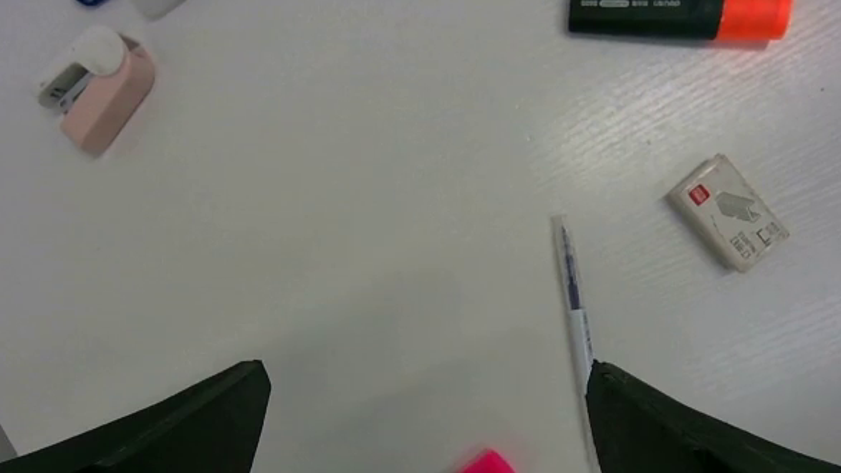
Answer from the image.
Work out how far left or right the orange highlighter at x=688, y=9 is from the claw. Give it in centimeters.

Right: 12.6 centimeters.

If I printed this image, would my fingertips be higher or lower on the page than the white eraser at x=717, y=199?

Lower.

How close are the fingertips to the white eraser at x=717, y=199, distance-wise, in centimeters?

21.0 centimeters.

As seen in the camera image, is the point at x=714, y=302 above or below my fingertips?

Above.

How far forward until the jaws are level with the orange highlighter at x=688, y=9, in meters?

0.202 meters.

